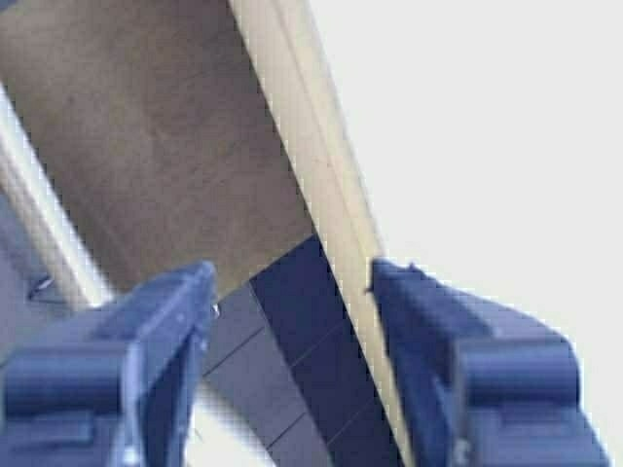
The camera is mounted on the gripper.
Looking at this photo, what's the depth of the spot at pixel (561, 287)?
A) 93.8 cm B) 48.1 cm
B
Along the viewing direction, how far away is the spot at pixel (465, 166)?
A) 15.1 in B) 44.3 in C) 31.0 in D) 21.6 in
A
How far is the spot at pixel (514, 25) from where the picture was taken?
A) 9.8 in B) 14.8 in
B
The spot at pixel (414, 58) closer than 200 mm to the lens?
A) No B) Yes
A
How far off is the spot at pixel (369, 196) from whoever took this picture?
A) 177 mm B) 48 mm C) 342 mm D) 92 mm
C
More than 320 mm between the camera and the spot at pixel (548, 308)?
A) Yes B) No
A
